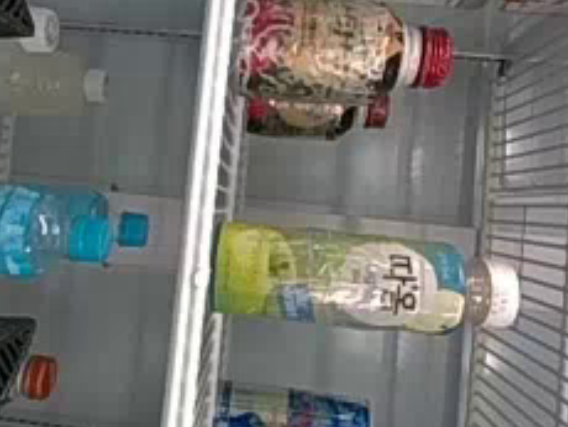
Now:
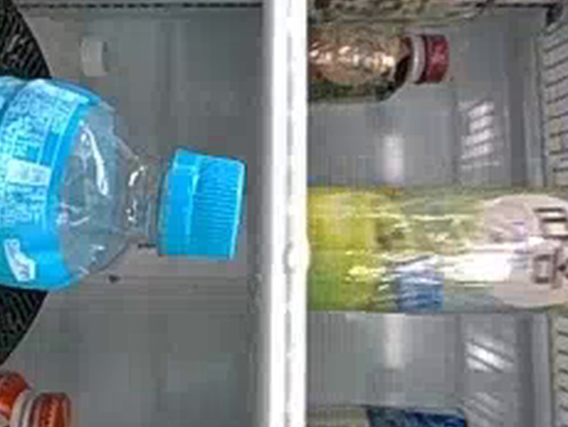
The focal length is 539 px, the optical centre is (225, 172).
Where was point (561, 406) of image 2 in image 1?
[474, 406]
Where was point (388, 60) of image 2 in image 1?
[336, 109]
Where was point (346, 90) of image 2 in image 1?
[300, 130]
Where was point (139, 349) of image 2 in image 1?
[123, 325]
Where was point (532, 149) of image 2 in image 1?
[477, 183]
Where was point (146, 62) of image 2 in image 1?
[148, 81]
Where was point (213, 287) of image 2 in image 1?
hidden
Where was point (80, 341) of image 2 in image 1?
[74, 314]
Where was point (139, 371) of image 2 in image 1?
[122, 344]
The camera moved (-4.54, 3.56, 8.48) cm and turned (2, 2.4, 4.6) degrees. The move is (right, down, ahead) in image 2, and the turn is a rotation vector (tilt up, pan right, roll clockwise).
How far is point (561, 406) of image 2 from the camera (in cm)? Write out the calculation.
Same point in image 1: (474, 406)
Lens distortion: small
Corrected for the turn = (474, 406) rotated by (-2, -2.4, -4.6) degrees = (469, 404)
Disparity in x = 469 - 561 = -92 px
Pixels from centre = 469 - 225 = 244 px
Depth = (focal length * move right - pixels from centre * move ahead) / disparity = (539 * (-4.54) - 244 * 8.48) / (-92) = (-2447.06 - 2069.12) / (-92) = -4516.18 / (-92) = 49.1 cm
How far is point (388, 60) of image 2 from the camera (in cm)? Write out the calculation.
Same point in image 1: (336, 109)
Lens distortion: small
Corrected for the turn = (336, 109) rotated by (-2, -2.4, -4.6) degrees = (308, 121)
Disparity in x = 308 - 388 = -80 px
Pixels from centre = 308 - 225 = 83 px
Depth = (focal length * move right - pixels from centre * move ahead) / disparity = (539 * (-4.54) - 83 * 8.48) / (-80) = (-2447.06 - 703.84) / (-80) = -3150.9 / (-80) = 39.4 cm
